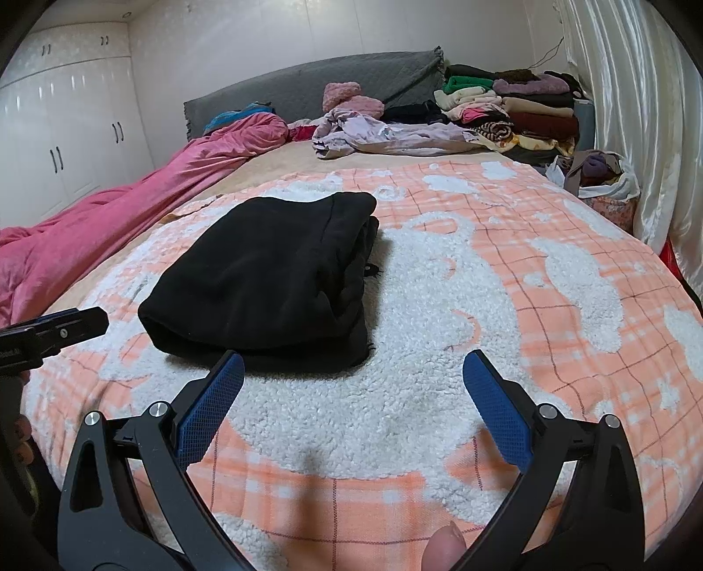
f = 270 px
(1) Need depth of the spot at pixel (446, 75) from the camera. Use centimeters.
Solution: 139.3 cm
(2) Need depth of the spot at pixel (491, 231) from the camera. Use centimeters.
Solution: 30.5 cm
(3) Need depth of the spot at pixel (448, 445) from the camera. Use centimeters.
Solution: 12.4 cm
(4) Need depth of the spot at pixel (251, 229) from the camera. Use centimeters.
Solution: 27.5 cm
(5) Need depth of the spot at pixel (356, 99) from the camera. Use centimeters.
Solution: 148.9 cm
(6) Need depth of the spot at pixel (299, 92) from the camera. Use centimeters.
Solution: 168.4 cm
